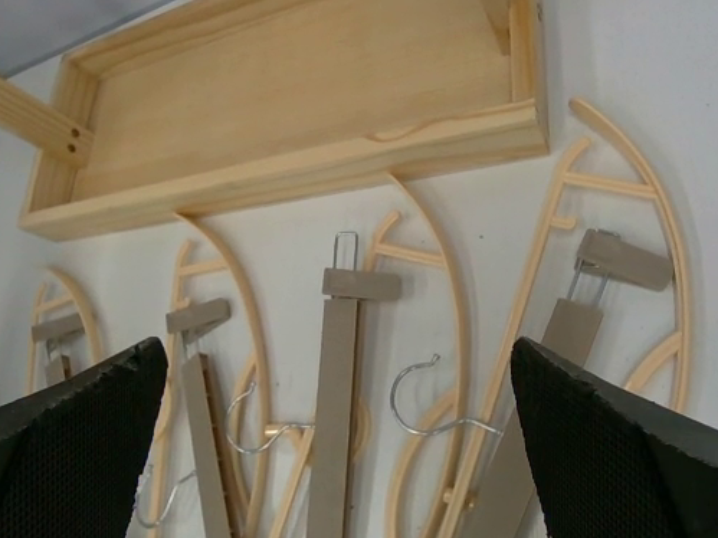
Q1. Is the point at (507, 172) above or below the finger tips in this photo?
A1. above

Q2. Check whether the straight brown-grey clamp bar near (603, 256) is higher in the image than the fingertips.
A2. yes

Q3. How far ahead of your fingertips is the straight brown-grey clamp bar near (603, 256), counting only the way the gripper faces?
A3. roughly 15.5 cm

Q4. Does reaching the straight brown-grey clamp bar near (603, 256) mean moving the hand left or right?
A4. right

